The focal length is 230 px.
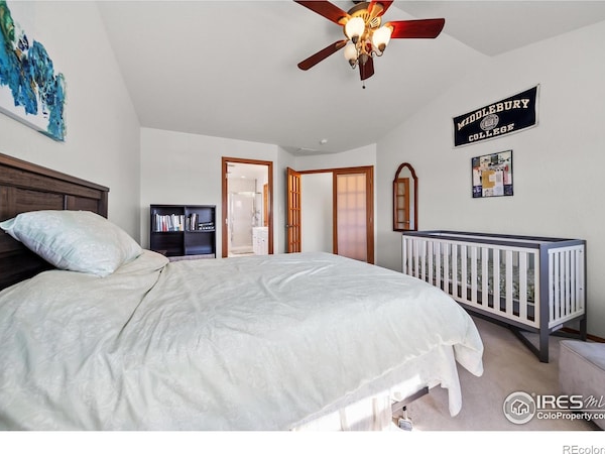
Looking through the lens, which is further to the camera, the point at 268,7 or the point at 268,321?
the point at 268,7

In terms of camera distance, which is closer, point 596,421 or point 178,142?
point 596,421

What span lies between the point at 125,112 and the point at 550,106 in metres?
4.36

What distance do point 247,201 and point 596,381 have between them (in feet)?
25.3

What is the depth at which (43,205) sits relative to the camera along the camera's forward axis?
3.74 ft

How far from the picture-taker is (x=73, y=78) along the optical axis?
150 centimetres

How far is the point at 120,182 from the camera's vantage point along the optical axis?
2460mm

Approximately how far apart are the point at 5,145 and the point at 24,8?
0.66 meters

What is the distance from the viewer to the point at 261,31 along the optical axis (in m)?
2.17

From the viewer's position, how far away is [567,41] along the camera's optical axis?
6.76 ft

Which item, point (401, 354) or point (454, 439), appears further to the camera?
point (401, 354)

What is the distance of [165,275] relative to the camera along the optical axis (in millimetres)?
1376

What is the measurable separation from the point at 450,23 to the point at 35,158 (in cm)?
335

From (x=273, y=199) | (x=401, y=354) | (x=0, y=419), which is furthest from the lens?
(x=273, y=199)

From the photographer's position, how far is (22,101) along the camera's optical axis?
103 cm

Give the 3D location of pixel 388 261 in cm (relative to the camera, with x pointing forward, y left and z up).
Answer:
(405, -153, -62)

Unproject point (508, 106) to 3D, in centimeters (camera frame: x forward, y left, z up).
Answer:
(245, -222, 129)

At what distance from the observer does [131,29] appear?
2.02m

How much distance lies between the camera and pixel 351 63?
74.2 inches

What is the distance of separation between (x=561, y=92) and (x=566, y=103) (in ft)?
0.40

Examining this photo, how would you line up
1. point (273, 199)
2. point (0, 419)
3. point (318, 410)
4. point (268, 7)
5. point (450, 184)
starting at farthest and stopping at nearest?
1. point (273, 199)
2. point (450, 184)
3. point (268, 7)
4. point (318, 410)
5. point (0, 419)

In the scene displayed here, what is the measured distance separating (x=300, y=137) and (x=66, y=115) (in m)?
3.09

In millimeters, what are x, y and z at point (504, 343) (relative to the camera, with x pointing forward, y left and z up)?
(1940, -1724, -992)
